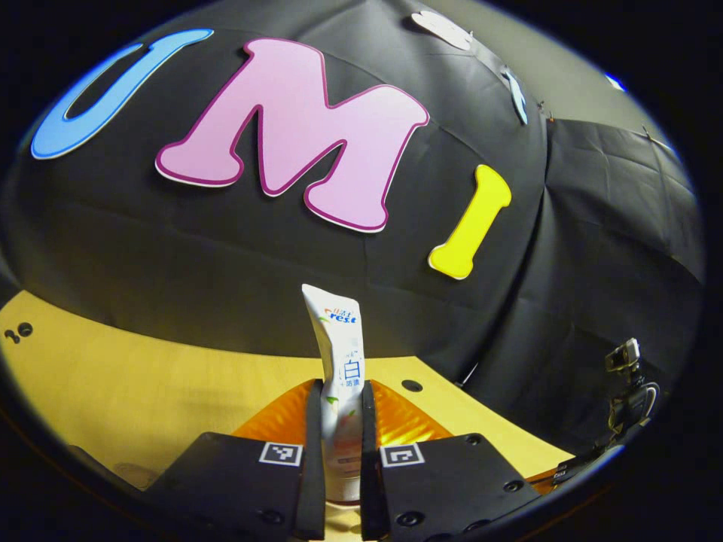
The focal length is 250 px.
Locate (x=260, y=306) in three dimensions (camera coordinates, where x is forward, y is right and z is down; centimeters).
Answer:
(35.5, -16.0, 6.4)

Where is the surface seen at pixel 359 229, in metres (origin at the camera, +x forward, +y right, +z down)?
(0.377, -0.003, -0.074)

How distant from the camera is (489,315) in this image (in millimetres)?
692

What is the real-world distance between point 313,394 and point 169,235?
0.980 ft

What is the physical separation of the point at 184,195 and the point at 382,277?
0.357 meters

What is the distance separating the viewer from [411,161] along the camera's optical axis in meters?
0.370

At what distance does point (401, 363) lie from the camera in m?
0.544

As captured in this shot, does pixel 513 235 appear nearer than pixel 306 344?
No

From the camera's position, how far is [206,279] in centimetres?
29.8

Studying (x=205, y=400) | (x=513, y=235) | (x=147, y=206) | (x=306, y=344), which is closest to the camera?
(x=147, y=206)

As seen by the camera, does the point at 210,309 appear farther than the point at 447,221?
No

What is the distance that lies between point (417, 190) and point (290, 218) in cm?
22.8

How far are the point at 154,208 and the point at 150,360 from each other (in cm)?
26.9

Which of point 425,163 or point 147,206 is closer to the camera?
point 147,206

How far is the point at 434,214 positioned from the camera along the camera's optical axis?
0.437 metres

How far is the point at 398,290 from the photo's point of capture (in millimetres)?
470

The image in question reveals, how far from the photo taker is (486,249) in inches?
21.99

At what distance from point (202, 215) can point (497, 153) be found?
2.093 ft

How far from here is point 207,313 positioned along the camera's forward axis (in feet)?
1.044

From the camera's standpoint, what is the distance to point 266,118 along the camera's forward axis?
24.0cm

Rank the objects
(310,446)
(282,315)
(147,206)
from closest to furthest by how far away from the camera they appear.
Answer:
(310,446), (147,206), (282,315)

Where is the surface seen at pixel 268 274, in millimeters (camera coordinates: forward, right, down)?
(339, -138, 5)

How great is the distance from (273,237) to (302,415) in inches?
11.08
